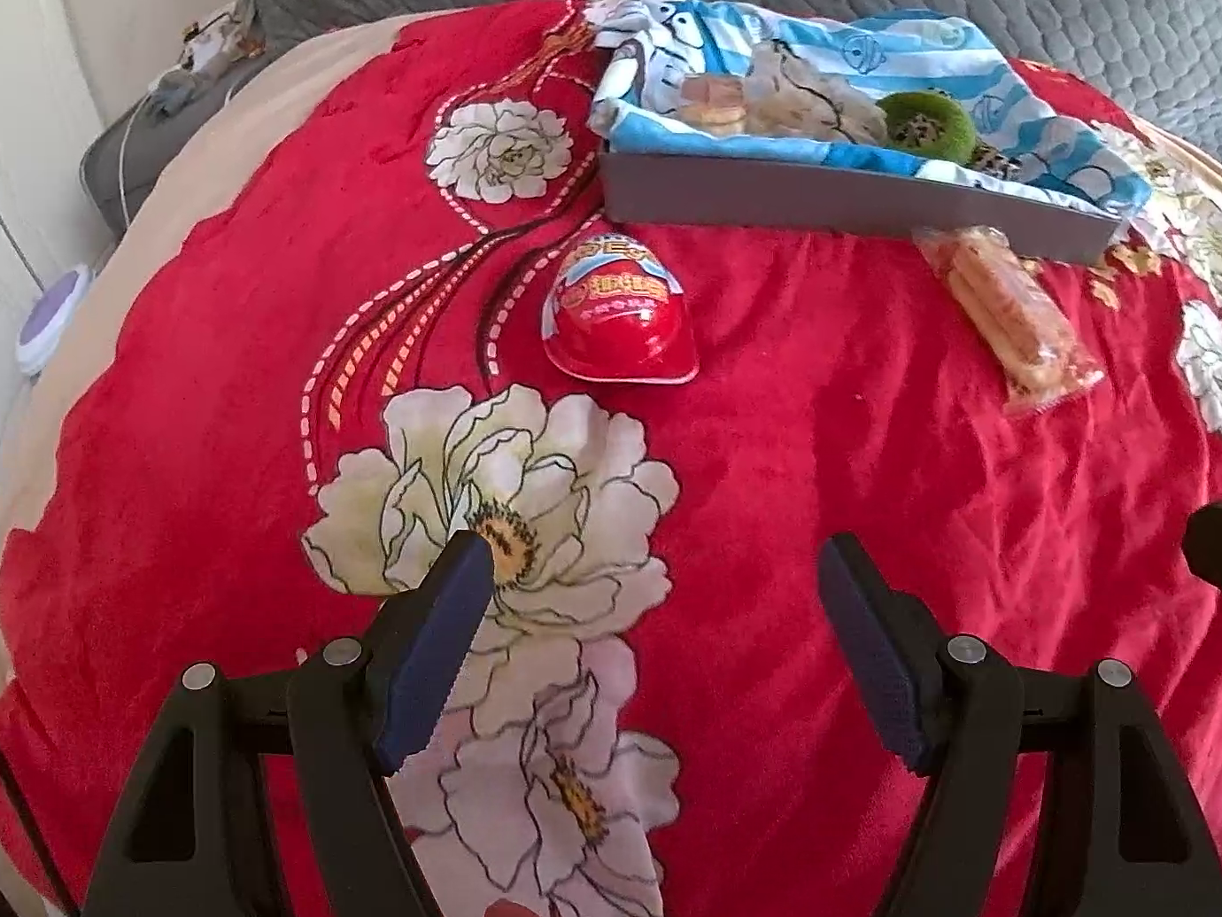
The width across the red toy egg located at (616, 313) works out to 5.1 cm.
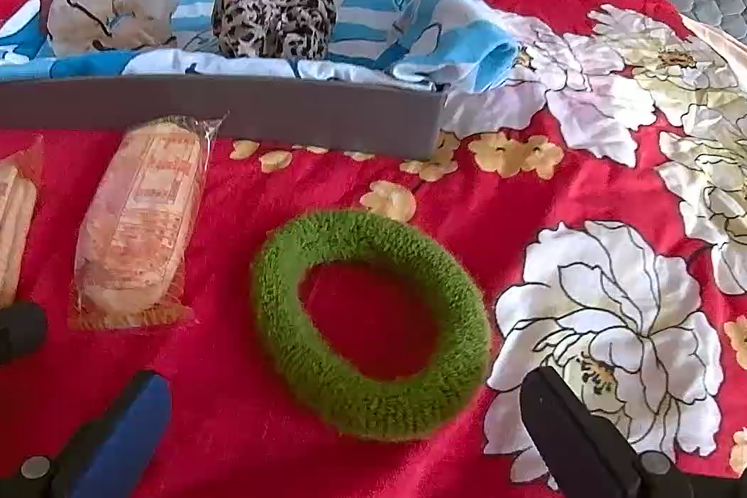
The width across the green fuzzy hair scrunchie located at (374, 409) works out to 6.4 cm.
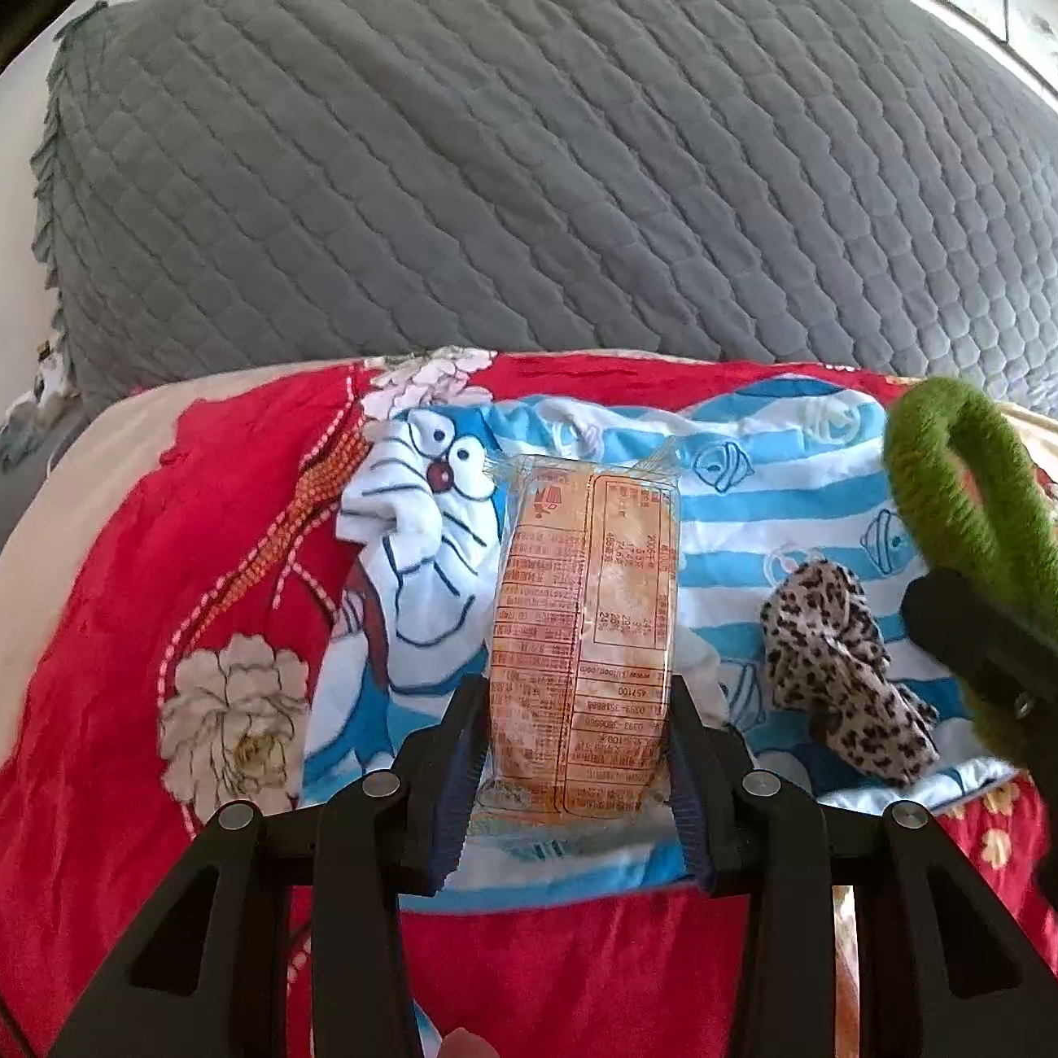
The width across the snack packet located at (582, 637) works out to 3.7 cm.
